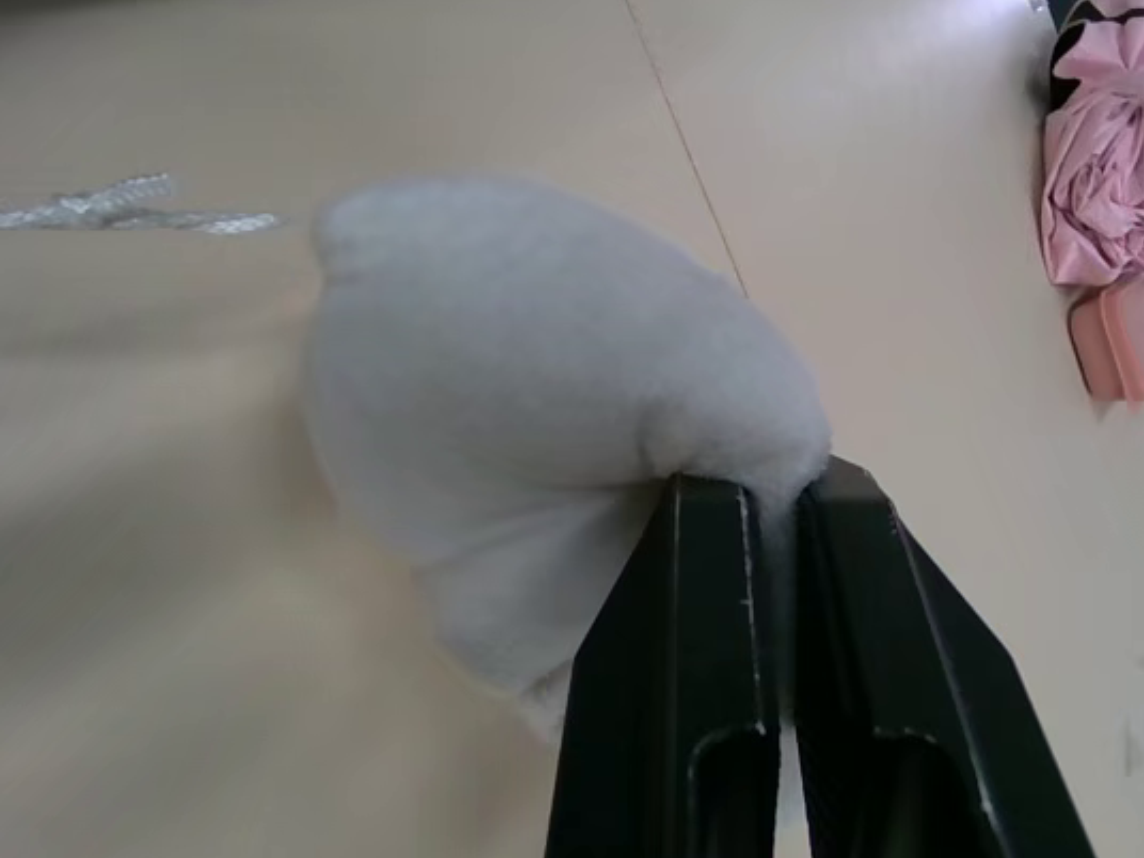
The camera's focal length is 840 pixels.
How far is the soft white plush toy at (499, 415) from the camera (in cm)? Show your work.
Real size ≈ 4.4 cm
Endpoints: (378, 534), (672, 249)
Size in the image = √((672 - 378)² + (534 - 249)²) = 409 px
Distance = focal length · real size / size in the image = 840 · 4.4 / 409 = 9.0 cm
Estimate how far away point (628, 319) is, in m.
0.085
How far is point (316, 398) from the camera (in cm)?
8.6
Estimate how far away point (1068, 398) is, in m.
0.397
